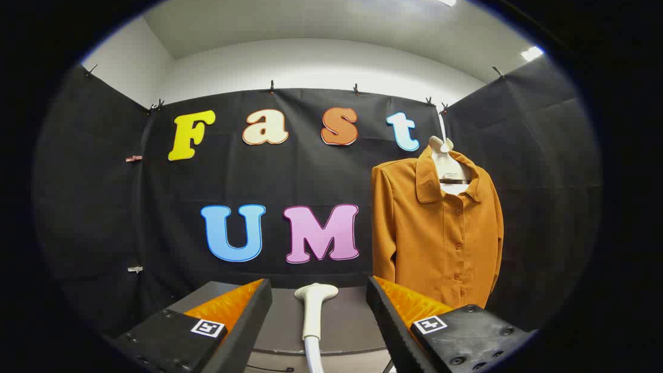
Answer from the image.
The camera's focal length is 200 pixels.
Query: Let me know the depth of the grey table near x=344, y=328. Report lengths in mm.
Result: 313 millimeters.
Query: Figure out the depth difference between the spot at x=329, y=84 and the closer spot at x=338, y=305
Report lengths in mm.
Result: 699 millimeters.
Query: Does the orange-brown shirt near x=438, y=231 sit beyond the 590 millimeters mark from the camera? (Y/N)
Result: N.
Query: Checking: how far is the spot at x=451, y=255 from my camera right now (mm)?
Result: 401 millimeters.
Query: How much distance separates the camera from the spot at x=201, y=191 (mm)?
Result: 816 millimeters.
